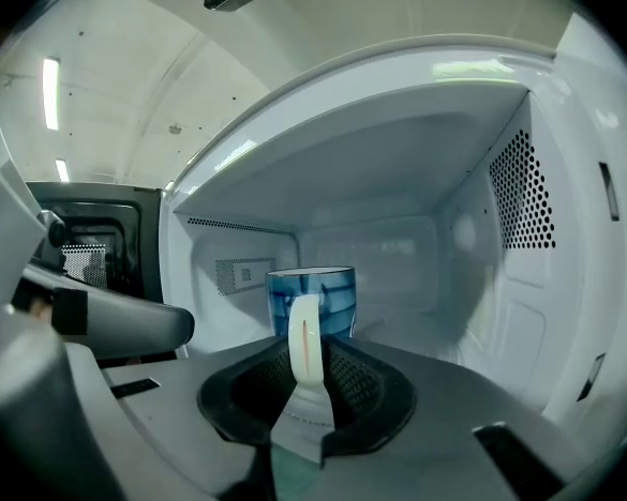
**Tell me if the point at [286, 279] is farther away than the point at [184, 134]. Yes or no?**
no

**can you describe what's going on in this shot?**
a gripper is reaching toward a mug at the opening of a microwave with a pale interior. the microwave door is swung open on the left, and there are bright strip lights on the ceiling above.

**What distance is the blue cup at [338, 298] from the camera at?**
10.9 centimeters

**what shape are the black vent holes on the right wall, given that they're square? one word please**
round

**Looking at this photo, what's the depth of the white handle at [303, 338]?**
8.8 centimeters

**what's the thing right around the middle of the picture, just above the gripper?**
it's a mug with a pale handle facing the camera.

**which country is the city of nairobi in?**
kenya

